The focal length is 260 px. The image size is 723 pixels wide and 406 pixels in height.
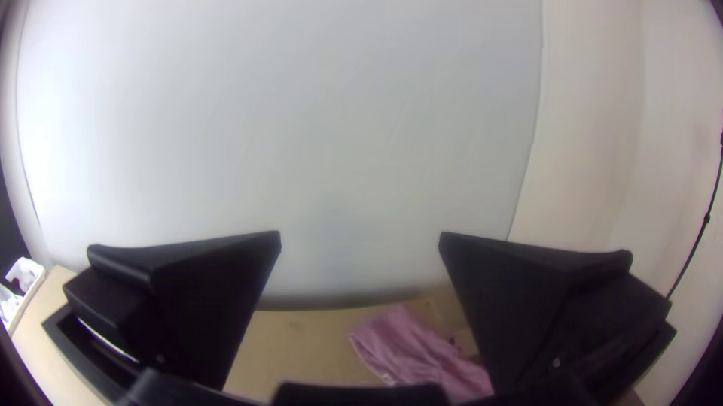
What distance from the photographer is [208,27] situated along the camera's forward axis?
0.364 m

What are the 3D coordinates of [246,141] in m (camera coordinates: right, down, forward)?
(-0.221, -0.059, 0.458)

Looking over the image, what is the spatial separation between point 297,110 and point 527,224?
732 millimetres

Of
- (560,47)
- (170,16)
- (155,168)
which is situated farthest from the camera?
(560,47)

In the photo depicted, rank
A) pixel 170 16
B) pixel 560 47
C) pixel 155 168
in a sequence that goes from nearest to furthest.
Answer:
pixel 170 16
pixel 155 168
pixel 560 47

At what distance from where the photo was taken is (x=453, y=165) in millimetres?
558

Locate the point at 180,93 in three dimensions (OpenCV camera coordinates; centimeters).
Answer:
(-35.5, -15.4, 39.7)

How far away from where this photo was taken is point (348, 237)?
573 mm

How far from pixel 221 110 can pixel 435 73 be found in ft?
1.394

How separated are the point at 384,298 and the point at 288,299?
0.265 meters

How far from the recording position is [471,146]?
21.68 inches

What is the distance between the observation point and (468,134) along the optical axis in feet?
1.766

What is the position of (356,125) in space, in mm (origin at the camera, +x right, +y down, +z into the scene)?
(-11, -88, 488)

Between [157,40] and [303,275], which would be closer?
[157,40]

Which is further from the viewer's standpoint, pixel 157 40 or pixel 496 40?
pixel 496 40

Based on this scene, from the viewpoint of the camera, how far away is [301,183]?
0.508 metres

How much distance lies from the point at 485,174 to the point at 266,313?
0.598m

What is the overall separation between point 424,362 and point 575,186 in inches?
30.19

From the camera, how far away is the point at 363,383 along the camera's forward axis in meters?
0.328

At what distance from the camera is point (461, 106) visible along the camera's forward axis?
51.2 centimetres

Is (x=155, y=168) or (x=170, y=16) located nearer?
(x=170, y=16)

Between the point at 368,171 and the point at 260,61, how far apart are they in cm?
30.3

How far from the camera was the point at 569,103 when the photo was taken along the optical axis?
0.558 metres
